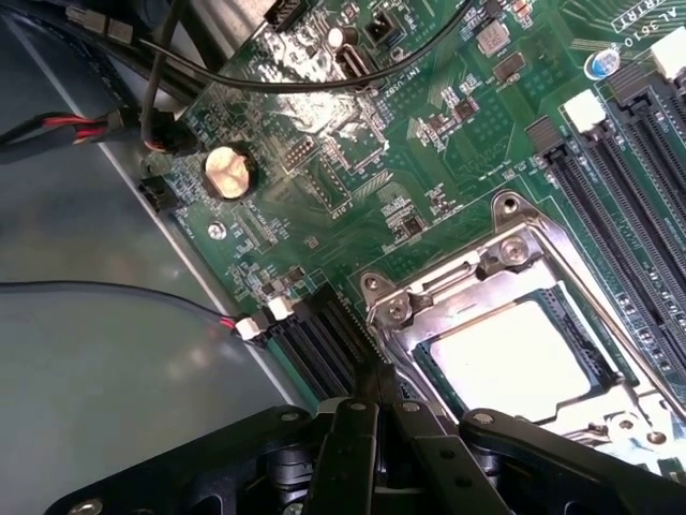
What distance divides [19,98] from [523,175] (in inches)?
7.39

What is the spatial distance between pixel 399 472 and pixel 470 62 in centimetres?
11.5

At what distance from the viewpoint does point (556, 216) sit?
13.0cm

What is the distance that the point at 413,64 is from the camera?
130mm

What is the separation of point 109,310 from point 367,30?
0.412 ft

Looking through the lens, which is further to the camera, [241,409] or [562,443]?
[241,409]

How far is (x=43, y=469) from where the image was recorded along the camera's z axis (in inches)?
4.44

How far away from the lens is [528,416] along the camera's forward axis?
0.490 ft

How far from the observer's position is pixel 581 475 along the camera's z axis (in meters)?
0.080

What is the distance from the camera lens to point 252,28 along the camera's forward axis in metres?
0.158

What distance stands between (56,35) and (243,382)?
16.8cm

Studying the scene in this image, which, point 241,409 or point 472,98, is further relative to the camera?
point 241,409

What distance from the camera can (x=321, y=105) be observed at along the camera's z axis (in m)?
0.146

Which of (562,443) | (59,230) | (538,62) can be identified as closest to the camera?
(562,443)

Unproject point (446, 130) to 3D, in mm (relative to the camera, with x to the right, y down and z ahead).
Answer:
(33, -42, 134)

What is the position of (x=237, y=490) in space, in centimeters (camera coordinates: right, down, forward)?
(-2.3, 4.9, 9.0)

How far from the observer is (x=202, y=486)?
0.083m
